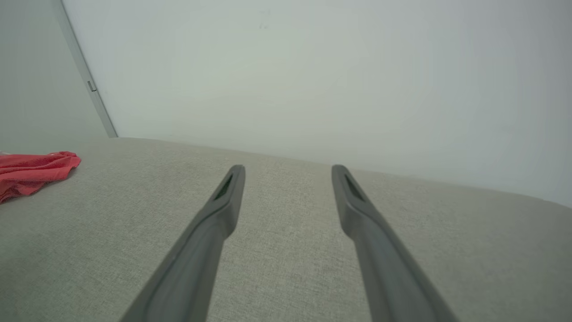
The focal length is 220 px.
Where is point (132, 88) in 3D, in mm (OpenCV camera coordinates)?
(-501, -231, 708)

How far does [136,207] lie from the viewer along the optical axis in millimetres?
324

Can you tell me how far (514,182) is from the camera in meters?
0.495

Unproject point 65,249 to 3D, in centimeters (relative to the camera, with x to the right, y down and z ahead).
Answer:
(-27.6, 11.5, 26.0)

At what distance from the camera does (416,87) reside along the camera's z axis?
1.534 feet

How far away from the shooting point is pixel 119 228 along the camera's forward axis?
0.945ft

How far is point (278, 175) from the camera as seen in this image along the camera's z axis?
1.309 ft

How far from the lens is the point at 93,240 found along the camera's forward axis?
0.271m

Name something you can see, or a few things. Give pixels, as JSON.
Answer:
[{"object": "garment", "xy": [31, 172]}]

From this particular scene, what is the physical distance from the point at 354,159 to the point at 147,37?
2.196ft

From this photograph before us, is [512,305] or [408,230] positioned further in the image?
[408,230]

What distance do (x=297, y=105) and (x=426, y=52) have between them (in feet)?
0.975

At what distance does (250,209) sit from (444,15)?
50.0cm

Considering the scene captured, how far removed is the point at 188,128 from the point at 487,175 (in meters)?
0.841

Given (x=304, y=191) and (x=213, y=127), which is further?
(x=213, y=127)

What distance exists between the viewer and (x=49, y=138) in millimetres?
648

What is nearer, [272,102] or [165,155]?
[165,155]

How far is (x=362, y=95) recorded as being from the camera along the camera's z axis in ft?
1.663
